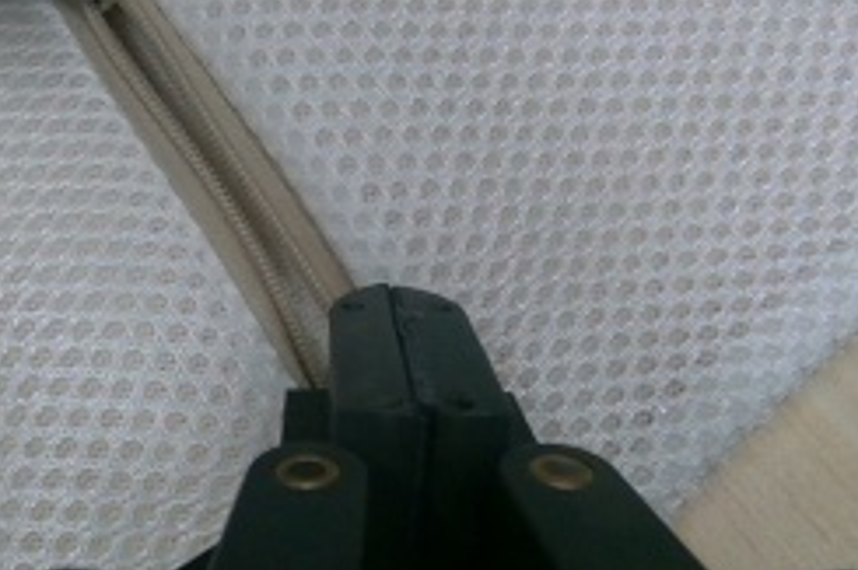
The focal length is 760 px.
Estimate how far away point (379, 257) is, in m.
0.126
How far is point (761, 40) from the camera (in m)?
0.133
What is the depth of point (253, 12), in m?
0.134
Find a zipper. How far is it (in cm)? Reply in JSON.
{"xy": [278, 253], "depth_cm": 12.5}
